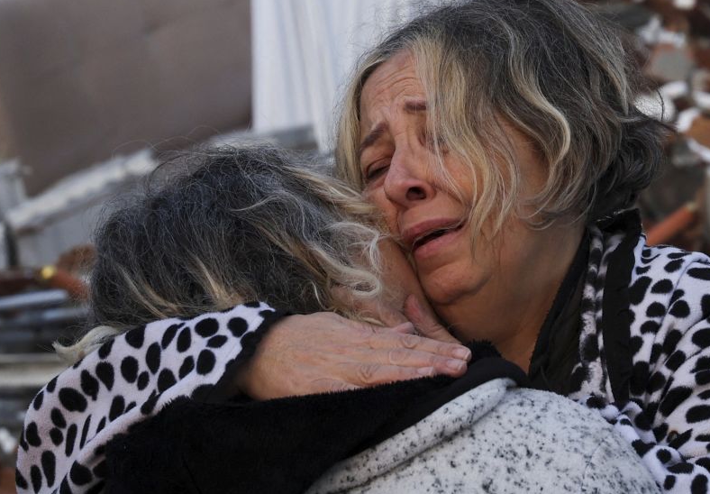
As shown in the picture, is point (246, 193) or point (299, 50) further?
point (299, 50)

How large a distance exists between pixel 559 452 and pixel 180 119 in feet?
34.6

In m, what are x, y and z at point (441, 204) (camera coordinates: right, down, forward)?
(0.13, -0.06, 1.79)

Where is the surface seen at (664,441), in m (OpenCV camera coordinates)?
(0.41, 0.26, 1.57)

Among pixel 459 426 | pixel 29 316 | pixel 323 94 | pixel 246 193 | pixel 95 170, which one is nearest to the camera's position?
pixel 459 426

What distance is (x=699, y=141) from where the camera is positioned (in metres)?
8.67

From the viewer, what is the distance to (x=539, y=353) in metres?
1.78

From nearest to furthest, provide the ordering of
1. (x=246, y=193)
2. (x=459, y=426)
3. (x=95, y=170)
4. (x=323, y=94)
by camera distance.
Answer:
(x=459, y=426), (x=246, y=193), (x=95, y=170), (x=323, y=94)

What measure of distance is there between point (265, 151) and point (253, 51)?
33.4ft

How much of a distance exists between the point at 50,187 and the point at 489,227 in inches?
364

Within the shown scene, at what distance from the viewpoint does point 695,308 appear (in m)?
1.64

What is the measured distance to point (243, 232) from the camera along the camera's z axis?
60.0 inches

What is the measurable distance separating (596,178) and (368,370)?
75 cm

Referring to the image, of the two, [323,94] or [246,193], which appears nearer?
[246,193]

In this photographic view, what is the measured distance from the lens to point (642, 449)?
4.77 ft

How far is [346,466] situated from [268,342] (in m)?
0.18

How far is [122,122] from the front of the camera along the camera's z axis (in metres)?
11.2

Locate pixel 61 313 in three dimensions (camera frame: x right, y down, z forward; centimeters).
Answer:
(-173, 39, 713)

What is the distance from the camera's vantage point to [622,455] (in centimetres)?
129

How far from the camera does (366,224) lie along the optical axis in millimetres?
1685

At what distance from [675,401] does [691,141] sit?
7.30 metres

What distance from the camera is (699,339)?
1.61m

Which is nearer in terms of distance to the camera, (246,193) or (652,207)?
(246,193)
